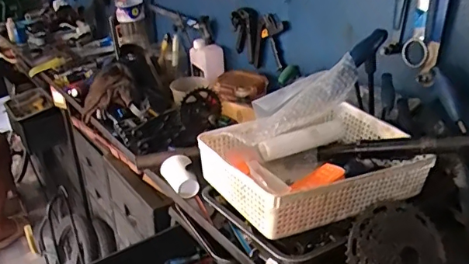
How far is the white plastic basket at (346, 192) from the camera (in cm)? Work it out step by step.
Endpoints: (209, 185), (407, 135)
Actual span ≈ 35.2 cm
Span in pixels = √((407 − 209)² + (185 − 135)²) = 204 px
Focal length ≈ 480 px
Depth = focal length × actual span / span in pixels = 480 × 35.2 / 204 = 82.8 cm
